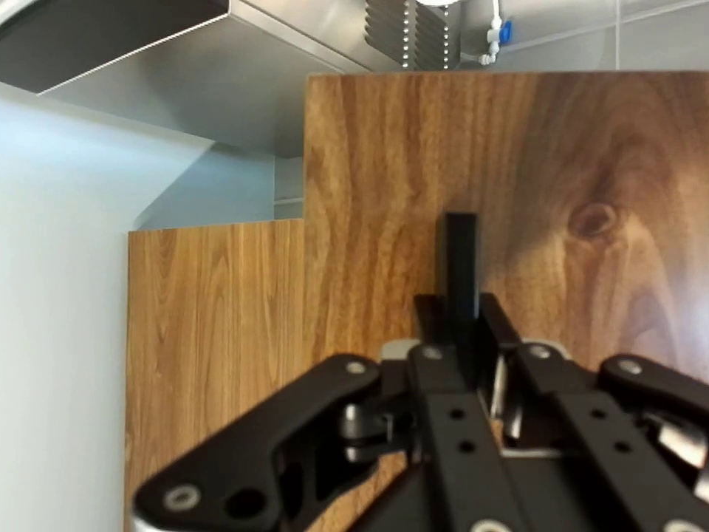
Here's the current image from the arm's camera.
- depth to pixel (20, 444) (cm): 73.4
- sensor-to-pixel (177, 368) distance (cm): 79.0
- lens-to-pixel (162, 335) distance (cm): 80.9
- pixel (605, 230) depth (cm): 17.4
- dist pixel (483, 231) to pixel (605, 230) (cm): 3.9
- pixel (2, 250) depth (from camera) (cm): 71.2
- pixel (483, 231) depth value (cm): 17.7
